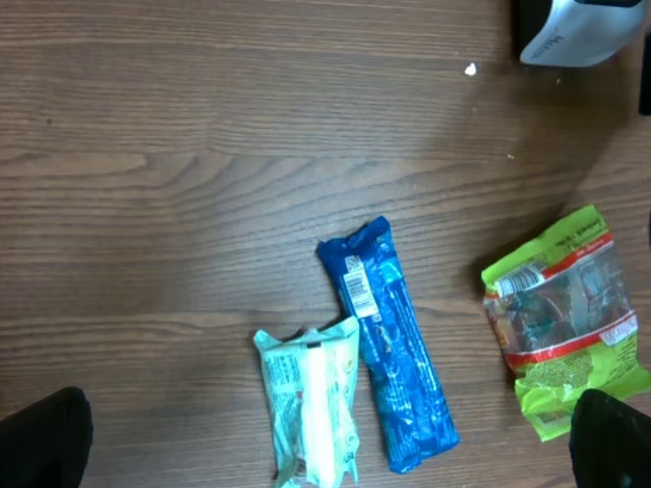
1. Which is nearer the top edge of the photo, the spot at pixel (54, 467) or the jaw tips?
the jaw tips
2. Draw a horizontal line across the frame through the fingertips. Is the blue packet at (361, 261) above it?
yes
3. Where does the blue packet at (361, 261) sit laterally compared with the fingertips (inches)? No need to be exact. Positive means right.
+1
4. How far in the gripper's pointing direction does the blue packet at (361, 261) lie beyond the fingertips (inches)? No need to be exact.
10
